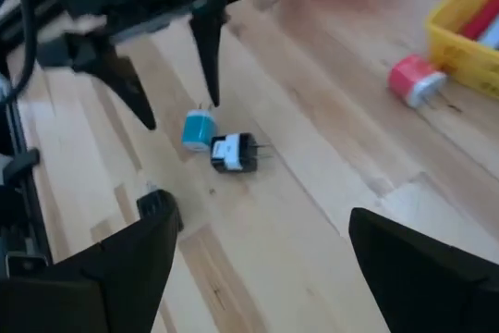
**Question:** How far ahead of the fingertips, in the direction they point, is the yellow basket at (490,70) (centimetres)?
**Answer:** Something like 14.3 cm.

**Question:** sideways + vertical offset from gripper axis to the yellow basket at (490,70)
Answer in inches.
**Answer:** Aligning the claw with the yellow basket at (490,70) in the gripper's frame takes 7.2 in to the right and 1.8 in up.

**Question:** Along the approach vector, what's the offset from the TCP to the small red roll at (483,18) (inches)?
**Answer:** The small red roll at (483,18) is 6.8 in ahead.

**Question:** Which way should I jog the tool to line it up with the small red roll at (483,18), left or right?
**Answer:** For the small red roll at (483,18), it's right.

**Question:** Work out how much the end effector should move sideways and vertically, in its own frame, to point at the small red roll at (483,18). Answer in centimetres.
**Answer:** To line the gripper up with the small red roll at (483,18) in its own frame, it should move 19.0 cm to the right and 8.4 cm up.

